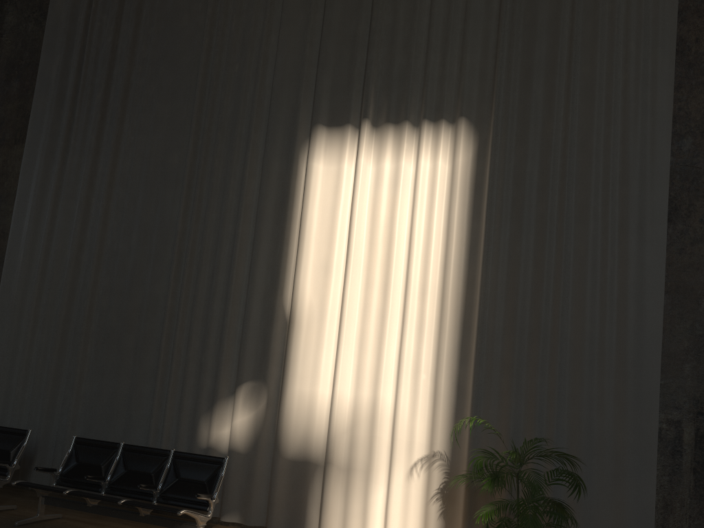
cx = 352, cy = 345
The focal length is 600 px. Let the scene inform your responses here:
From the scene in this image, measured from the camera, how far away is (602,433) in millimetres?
5393

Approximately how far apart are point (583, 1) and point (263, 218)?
153 inches

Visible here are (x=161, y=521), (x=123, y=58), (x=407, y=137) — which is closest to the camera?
(x=161, y=521)

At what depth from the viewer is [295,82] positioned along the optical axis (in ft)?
22.4

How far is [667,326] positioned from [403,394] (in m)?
2.49

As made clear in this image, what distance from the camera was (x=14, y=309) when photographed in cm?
764

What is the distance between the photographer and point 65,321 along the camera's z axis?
739 centimetres

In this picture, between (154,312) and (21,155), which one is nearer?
(154,312)

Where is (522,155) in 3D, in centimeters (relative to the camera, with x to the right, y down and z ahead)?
(167, -186, 592)

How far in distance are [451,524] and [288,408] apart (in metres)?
2.00

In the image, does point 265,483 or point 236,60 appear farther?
point 236,60

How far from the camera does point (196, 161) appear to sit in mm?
7159

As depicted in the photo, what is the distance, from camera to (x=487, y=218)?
587cm

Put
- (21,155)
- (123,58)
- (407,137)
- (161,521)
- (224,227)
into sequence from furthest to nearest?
(21,155) > (123,58) > (224,227) > (407,137) > (161,521)

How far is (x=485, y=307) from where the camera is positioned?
584 centimetres

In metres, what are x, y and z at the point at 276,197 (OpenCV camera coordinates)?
(-0.84, -1.65, 6.73)

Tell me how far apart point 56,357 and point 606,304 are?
20.3ft

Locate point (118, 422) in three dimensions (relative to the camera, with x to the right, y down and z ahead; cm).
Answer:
(-270, 89, 699)

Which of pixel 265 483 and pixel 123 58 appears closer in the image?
pixel 265 483

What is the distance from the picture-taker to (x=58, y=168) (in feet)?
25.3

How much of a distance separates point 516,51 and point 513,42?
0.10m

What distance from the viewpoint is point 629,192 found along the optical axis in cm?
555

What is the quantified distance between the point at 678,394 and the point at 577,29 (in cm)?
364
